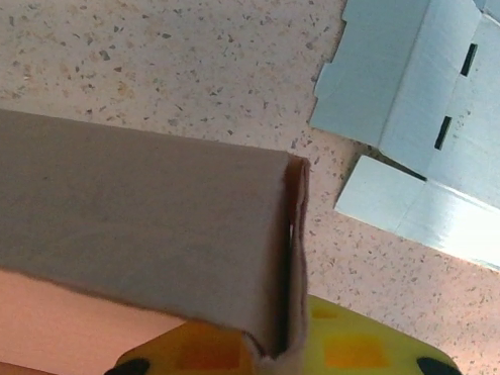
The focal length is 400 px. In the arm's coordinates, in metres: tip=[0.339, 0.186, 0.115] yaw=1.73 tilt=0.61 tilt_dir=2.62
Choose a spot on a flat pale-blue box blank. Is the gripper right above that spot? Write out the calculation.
Flat pale-blue box blank: pixel (476, 125)
Going straight down, the gripper lands at: (193, 244)
Gap right in the image ≈ 0.164 m
Gap up in the image ≈ 0.060 m
Image right, in the arm's axes = (cos(yaw), sin(yaw)) = (cos(1.73), sin(1.73)) = (-0.159, 0.987)
Image up, in the arm's axes = (-sin(yaw), cos(yaw)) = (-0.987, -0.159)
Move = gap right · image right + gap up · image up = 0.164 · (-0.159, 0.987) + 0.060 · (-0.987, -0.159) = (-0.085, 0.152) m
New position = tip + move = (0.339, 0.186) + (-0.085, 0.152) = (0.254, 0.338) m
Length of the move = √((-0.085)² + 0.152²) = 0.174 m
Lined up (within 0.02 m)? 0.174 ≥ 0.02, so no
